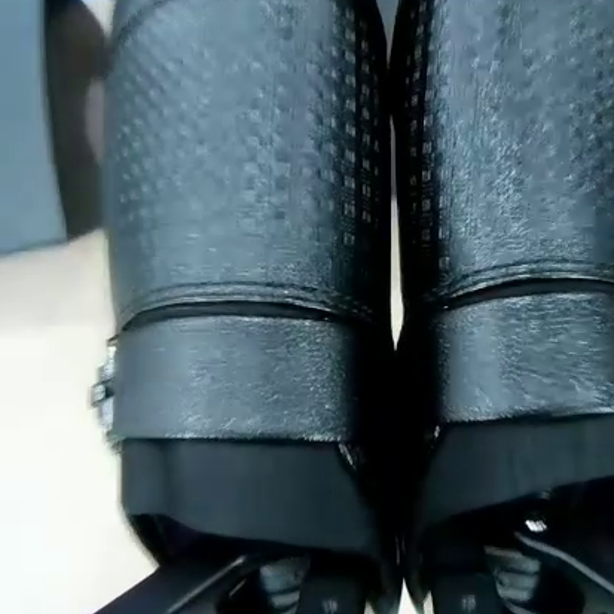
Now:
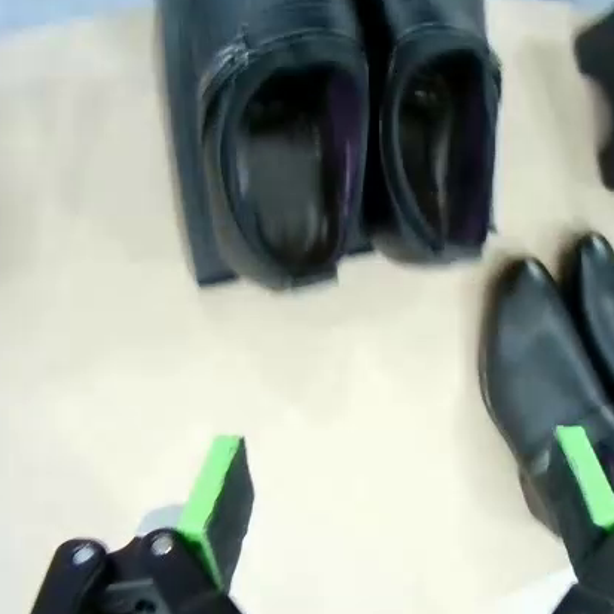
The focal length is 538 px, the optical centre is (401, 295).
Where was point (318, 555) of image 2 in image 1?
hidden
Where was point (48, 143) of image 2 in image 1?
hidden
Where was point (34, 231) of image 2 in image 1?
hidden
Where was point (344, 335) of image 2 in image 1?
hidden
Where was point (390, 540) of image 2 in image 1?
hidden
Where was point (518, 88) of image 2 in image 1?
out of view
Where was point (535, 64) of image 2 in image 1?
out of view
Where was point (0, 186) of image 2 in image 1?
hidden
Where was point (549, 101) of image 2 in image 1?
out of view
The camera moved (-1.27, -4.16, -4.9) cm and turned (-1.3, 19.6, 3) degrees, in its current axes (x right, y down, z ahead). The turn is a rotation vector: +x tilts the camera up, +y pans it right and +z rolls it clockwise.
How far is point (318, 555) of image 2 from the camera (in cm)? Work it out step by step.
Same point in image 1: hidden, so can't triangulate
Estimated depth ≈ 40.9 cm
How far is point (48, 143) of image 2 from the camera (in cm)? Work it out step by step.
Same point in image 1: hidden, so can't triangulate
Estimated depth ≈ 32.1 cm
